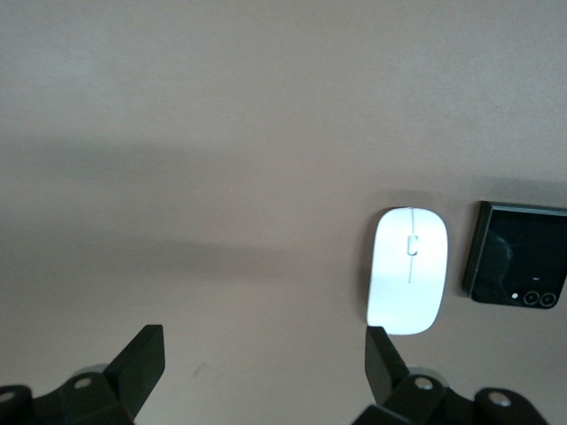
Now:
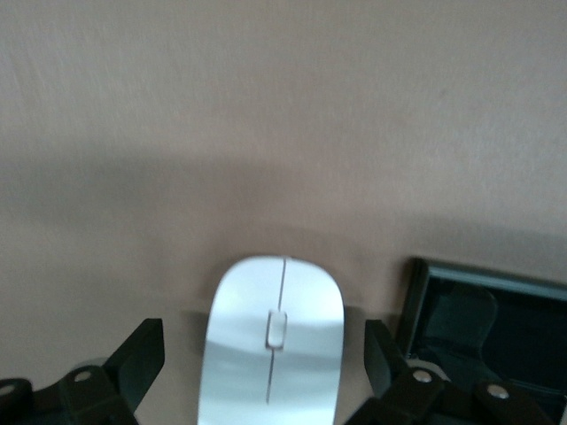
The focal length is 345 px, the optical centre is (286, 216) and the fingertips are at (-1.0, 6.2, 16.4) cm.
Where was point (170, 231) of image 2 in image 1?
[342, 201]
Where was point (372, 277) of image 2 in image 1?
[457, 214]
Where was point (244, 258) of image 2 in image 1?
[388, 210]
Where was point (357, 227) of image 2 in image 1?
[448, 187]
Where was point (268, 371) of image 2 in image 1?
[409, 267]
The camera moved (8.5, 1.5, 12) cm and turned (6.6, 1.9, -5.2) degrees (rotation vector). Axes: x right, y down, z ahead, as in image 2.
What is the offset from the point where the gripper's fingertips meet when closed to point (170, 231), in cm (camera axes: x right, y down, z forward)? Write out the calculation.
Same point in image 1: (342, 201)
Lens distortion: small
Corrected for the turn = (342, 201) rotated by (-6.6, -1.9, 5.2) degrees = (330, 245)
Parallax in x = 330 - 170 = 160 px
Pixels from centre = 330 - 286 = 44 px
Depth = (focal length * move right - pixels from centre * move ahead) / parallax = (345 * 8.5 - 44 * 12) / 160 = (2932.5 - 528) / 160 = 2404.5 / 160 = 15.0 cm
Right of the camera = (x - centre x) * depth / focal length = (170 - 286) * 15.0 / 345 = -5.0 cm
Down from the camera = (y - centre y) * depth / focal length = (231 - 216) * 15.0 / 345 = 0.7 cm
From the fingertips = (right, down, depth) - fingertips = (-5.0, 0.7, 15.0) - (-1.0, 6.2, 16.4) = (-4.0, -5.5, -1.4) cm
If I closed now, would that point be between the fingertips? no
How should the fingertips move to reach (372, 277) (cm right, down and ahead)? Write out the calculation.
Same point in image 1: (457, 214)
Lens distortion: small
Corrected for the turn = (457, 214) rotated by (-6.6, -1.9, 5.2) degrees = (442, 268)
Parallax in x = 442 - 372 = 70 px
Pixels from centre = 442 - 286 = 156 px
Depth = (focal length * move right - pixels from centre * move ahead) / parallax = (345 * 8.5 - 156 * 12) / 70 = (2932.5 - 1872) / 70 = 1060.5 / 70 = 15.2 cm
Right of the camera = (x - centre x) * depth / focal length = (372 - 286) * 15.2 / 345 = 3.8 cm
Down from the camera = (y - centre y) * depth / focal length = (277 - 216) * 15.2 / 345 = 2.7 cm
From the fingertips = (right, down, depth) - fingertips = (3.8, 2.7, 15.2) - (-1.0, 6.2, 16.4) = (4.8, -3.5, -1.2) cm
If I closed now, would that point be between the fingertips? no
